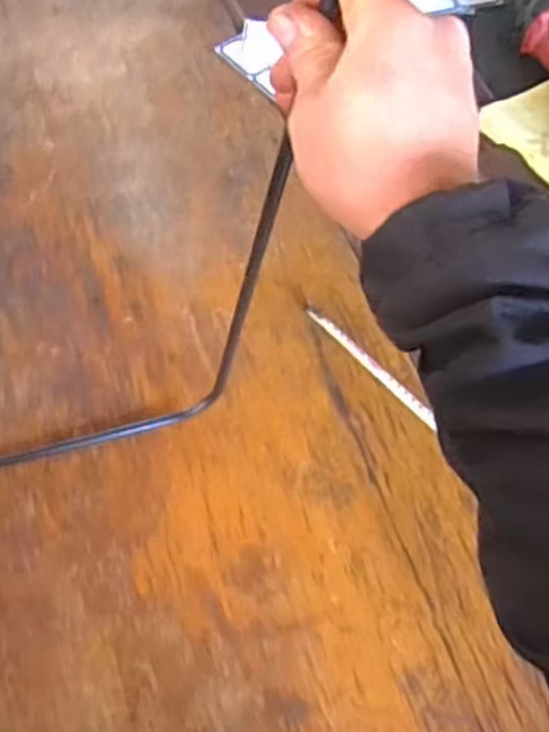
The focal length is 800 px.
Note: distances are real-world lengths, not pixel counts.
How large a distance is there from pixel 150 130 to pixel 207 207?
0.135m

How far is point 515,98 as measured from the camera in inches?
43.81

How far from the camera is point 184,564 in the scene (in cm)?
73.9

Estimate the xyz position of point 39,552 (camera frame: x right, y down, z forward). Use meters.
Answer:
(-0.220, 0.173, 0.719)

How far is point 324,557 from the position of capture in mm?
764

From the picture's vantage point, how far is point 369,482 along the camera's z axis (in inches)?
32.04

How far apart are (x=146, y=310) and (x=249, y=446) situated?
18.7 centimetres

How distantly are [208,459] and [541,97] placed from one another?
0.667 m

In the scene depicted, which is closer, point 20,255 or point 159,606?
point 159,606

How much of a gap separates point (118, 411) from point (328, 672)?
12.24 inches

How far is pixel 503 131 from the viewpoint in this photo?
1.085 m

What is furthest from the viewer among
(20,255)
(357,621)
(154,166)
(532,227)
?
(154,166)

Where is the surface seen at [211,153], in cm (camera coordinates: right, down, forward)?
(-8.1, -25.9, 97.7)

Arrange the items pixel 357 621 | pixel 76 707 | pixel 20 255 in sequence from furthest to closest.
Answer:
1. pixel 20 255
2. pixel 357 621
3. pixel 76 707

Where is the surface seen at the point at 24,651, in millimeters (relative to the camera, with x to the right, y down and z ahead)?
(-220, 251, 678)

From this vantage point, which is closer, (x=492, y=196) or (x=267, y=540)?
(x=492, y=196)

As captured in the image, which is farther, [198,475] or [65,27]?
[65,27]

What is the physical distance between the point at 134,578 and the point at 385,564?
0.760 ft

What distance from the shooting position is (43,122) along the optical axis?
3.150 ft

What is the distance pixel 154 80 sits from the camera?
1.021m

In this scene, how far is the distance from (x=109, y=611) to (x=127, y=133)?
0.574 meters

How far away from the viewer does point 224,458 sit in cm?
79.6

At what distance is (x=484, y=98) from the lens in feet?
3.835
